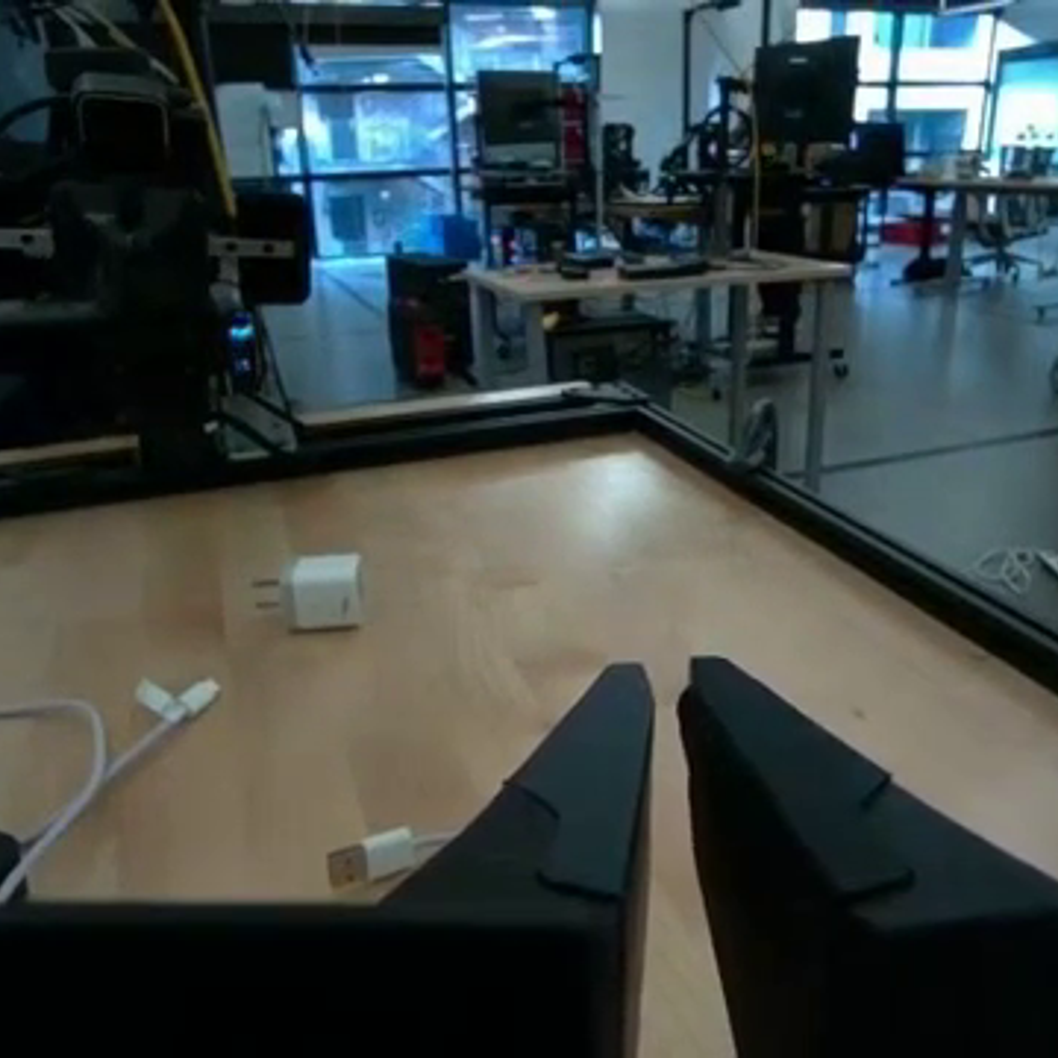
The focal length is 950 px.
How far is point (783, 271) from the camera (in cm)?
296.0
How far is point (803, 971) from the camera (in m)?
0.06
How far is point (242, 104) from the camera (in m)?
4.47
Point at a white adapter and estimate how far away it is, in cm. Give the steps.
Pixel: (321, 589)
Edges: (279, 595), (359, 590)
Size in the image = √((359 − 279)² + (595 − 590)²) = 80 px
True size ≈ 4.0 cm
Depth = focal length × true size / size in the image = 950 × 4.0 / 80 = 47.5 cm
